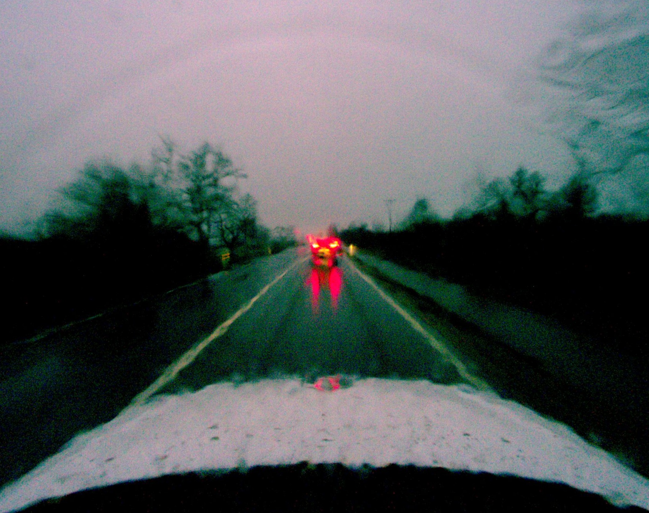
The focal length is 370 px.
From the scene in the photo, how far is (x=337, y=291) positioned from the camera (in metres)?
21.5

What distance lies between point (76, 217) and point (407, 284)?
1458 centimetres

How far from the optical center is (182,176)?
27.7 metres

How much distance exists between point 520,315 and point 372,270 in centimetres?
1079

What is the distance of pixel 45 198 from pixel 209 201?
12.9 metres

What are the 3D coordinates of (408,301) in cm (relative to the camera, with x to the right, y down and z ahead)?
(210, 111, 949)

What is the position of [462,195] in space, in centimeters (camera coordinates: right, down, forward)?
(607, -264, 1638)

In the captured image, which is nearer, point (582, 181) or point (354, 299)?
point (354, 299)

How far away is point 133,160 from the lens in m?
16.1

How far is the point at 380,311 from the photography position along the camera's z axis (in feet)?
25.6

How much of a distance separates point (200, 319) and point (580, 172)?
13373 mm

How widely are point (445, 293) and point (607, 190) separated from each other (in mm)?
6751

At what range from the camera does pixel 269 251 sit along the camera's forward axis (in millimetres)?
42214

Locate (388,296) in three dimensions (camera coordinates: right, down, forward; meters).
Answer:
(1.61, 1.00, 9.48)

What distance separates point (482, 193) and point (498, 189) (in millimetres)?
734

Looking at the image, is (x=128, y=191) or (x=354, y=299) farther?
(x=128, y=191)

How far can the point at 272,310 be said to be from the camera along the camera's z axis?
318 inches

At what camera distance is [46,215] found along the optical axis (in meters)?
15.6

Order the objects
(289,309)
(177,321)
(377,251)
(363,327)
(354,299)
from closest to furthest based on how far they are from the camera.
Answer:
(363,327) → (177,321) → (289,309) → (354,299) → (377,251)

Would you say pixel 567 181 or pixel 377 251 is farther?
pixel 377 251

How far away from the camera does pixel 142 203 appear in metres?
18.2

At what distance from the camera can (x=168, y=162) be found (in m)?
26.5

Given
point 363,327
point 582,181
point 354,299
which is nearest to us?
point 363,327
